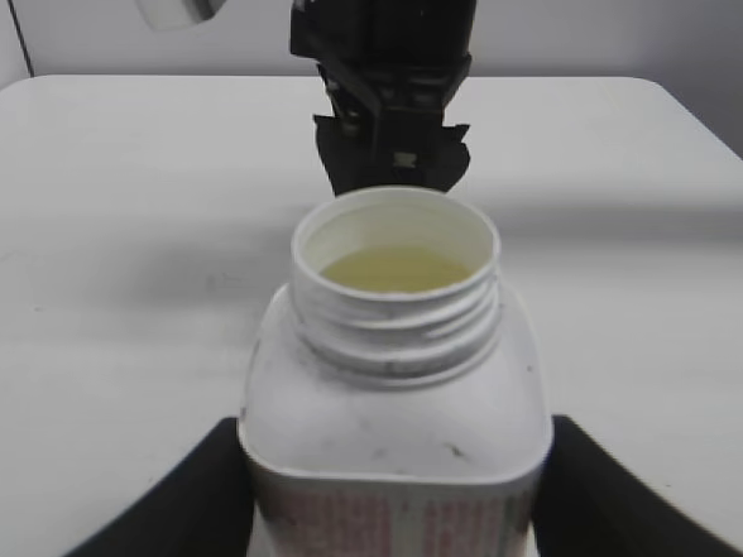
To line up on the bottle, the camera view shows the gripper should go up.
